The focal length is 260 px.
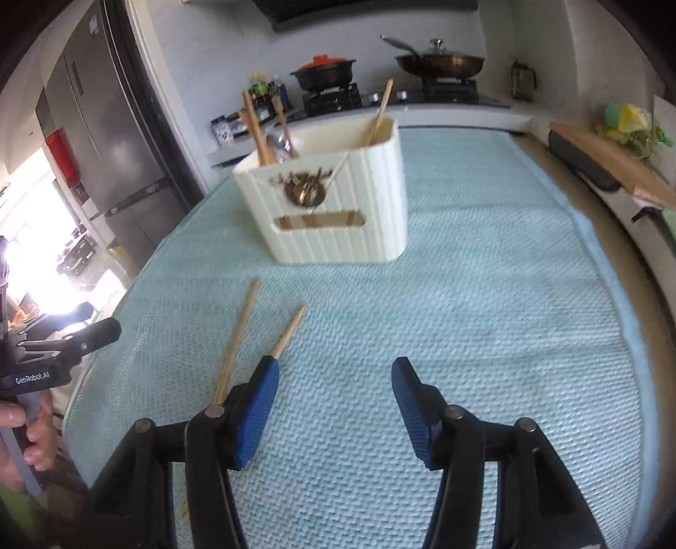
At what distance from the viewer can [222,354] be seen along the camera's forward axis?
0.246 metres

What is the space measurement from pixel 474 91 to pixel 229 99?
94.2cm

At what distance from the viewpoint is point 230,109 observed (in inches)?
32.16

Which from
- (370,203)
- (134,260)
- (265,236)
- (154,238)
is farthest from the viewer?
(134,260)

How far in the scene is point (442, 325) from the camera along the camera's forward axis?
21.0 centimetres

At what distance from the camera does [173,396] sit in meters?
0.223

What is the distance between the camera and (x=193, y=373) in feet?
0.780

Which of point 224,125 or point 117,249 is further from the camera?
point 117,249

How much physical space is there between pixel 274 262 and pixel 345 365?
0.175 meters

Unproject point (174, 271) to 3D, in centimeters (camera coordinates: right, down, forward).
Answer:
(-27.2, -3.6, 38.3)

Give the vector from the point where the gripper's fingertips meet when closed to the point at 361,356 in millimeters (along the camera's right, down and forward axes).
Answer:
(21, 17, 82)

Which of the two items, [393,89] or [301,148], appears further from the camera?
[393,89]

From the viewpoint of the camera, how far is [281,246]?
0.289m

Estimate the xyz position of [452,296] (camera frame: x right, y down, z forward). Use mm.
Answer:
(111, 4, 226)

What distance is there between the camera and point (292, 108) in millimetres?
1041

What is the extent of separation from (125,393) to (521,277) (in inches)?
19.21

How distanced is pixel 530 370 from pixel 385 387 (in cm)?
12.3

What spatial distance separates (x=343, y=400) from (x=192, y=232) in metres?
0.451

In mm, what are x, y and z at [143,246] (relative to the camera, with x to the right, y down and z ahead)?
(-1090, -262, 1181)

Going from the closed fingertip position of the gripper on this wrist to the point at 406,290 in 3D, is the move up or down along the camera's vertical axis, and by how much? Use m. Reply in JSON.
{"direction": "up", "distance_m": 0.038}

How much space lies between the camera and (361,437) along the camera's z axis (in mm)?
167

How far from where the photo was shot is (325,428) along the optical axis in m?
0.177

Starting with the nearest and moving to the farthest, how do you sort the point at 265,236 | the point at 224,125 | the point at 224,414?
1. the point at 224,414
2. the point at 265,236
3. the point at 224,125

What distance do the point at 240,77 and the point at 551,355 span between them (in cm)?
136.4

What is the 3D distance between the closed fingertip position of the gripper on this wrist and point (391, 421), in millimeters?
82

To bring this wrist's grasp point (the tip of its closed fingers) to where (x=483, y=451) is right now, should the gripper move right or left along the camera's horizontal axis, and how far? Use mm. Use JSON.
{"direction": "right", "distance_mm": 42}

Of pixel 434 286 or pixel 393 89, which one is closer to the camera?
pixel 434 286
